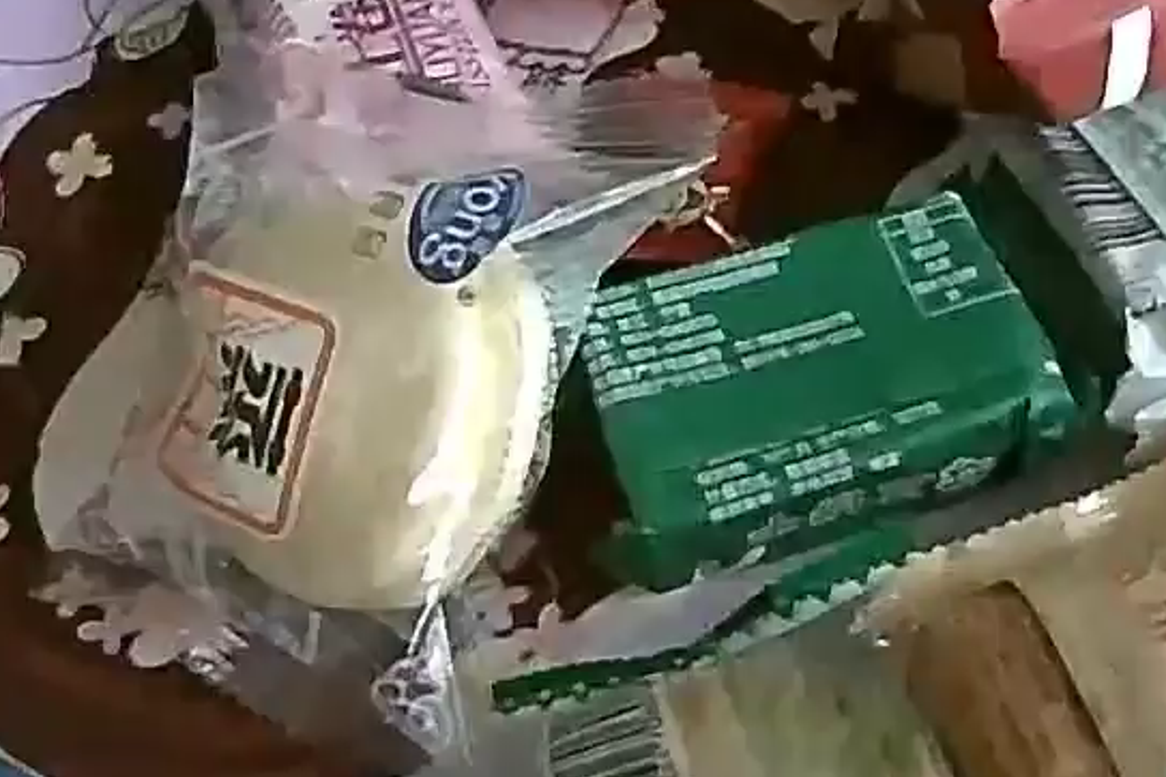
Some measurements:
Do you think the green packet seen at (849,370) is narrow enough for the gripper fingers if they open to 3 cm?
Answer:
no
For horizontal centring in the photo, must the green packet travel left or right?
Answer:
left
